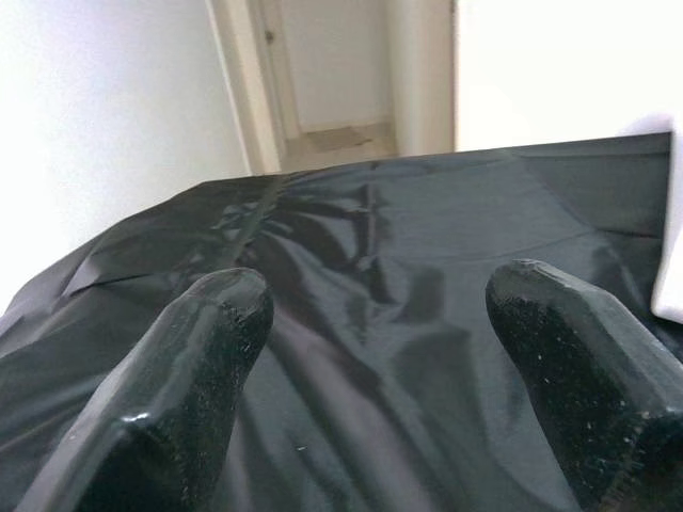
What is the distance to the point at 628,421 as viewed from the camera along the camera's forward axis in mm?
58

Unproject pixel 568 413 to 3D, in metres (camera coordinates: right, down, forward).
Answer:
(0.037, 0.026, 0.071)

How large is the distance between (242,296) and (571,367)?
0.195 feet

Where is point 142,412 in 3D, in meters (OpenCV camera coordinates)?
(-0.027, 0.021, 0.057)

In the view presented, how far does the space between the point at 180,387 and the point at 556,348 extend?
0.197 ft

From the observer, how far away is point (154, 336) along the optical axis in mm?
70

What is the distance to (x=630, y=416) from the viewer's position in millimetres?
58

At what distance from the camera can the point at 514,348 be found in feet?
0.301

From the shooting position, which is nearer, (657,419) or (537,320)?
(657,419)

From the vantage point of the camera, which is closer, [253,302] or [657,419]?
[657,419]

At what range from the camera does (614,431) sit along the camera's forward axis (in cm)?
6.1

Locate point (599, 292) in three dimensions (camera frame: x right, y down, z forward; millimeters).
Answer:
(44, 6, 75)

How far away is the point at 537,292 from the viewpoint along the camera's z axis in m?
0.081

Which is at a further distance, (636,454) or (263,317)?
(263,317)

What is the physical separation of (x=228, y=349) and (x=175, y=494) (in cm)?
2.3

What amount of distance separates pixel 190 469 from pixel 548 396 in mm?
61

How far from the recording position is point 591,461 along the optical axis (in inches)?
2.58

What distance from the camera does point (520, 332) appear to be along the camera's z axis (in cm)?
8.7

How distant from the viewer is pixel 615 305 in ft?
0.237
